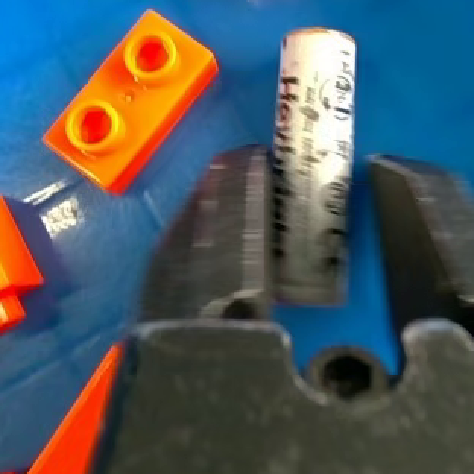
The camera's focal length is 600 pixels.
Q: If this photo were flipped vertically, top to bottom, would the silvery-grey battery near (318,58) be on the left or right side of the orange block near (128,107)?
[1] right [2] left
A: [1] right
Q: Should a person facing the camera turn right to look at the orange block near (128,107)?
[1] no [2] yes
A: [2] yes
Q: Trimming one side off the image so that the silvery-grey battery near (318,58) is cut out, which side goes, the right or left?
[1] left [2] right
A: [2] right
